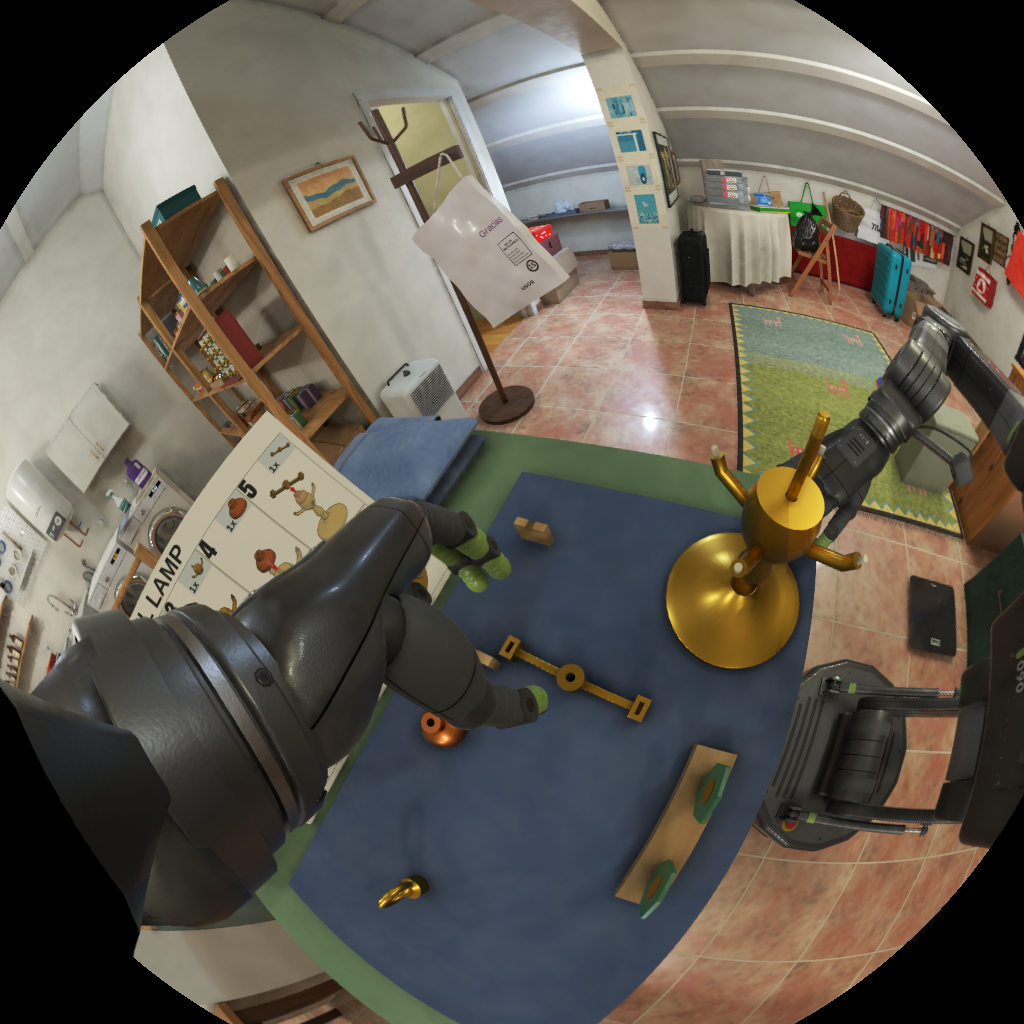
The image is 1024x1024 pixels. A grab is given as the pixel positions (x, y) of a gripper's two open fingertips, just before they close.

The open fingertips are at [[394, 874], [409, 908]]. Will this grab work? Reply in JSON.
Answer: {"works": true}

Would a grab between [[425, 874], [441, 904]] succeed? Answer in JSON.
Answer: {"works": false, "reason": "misses"}

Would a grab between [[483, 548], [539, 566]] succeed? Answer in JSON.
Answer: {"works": false, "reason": "misses"}

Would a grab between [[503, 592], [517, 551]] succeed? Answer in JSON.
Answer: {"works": false, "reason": "misses"}

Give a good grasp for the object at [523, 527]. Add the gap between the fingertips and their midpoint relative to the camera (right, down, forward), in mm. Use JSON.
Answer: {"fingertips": [[510, 530], [562, 542]], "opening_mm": 69, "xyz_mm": [28, 29, 414]}

